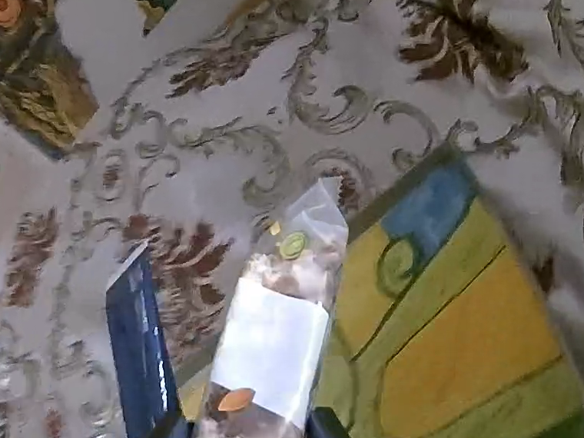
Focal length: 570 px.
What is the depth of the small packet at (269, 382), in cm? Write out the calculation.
Physical span ≈ 2.4 cm
Edges: (211, 367), (311, 394)
Span in the image = √((311 − 211)² + (394 − 367)²) = 104 px
Depth = focal length × physical span ÷ span in the image = 570 × 2.4 ÷ 104 = 13.2 cm
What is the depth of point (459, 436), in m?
0.258
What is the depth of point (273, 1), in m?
0.767
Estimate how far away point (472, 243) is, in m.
0.320
